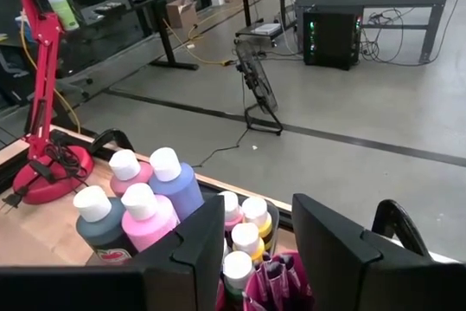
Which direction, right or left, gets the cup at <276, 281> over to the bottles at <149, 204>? Left.
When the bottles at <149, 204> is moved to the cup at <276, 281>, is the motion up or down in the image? Down.
